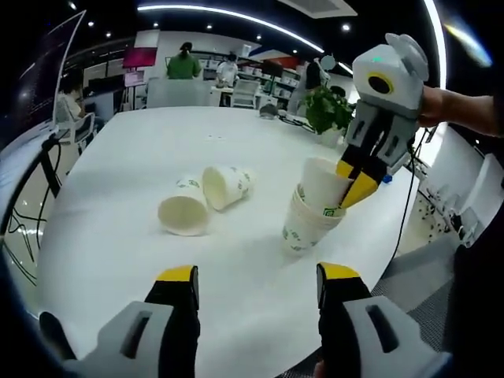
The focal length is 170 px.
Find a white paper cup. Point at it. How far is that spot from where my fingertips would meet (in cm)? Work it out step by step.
Where the fingertips would meet: at (252, 253), depth ≈ 12.4 cm
White paper cup: at (226, 184), depth ≈ 25.5 cm
Ahead = object depth − fingertip depth = 25.5 − 12.4 = 13.1 cm
Right of the fingertips ≈ -4.3 cm
Down from the fingertips ≈ -5.8 cm
Distance = √(ahead² + right² + down²) = √(13.1² + (-4.3)² + (-5.8)²) = 15.0 cm
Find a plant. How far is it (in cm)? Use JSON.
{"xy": [329, 110], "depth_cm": 65.7}
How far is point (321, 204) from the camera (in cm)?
18.0
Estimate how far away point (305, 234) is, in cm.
20.3
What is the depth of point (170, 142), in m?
0.46
